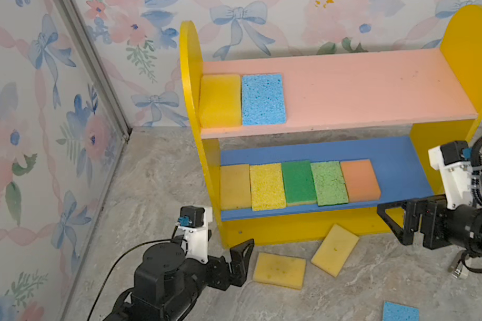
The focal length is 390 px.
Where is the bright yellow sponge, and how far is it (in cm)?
(266, 179), 91.2 cm
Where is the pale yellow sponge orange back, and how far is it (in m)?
(339, 244), 0.960 m
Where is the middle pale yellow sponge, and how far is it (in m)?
(234, 179), 0.907 m
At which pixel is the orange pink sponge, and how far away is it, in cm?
(360, 178), 90.6 cm
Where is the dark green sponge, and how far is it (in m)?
(299, 191), 0.892 m
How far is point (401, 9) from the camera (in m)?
0.970
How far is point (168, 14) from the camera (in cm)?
98.0
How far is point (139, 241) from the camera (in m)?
0.987
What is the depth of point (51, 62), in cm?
90.6
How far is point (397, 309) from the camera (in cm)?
86.2
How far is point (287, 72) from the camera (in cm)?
76.4
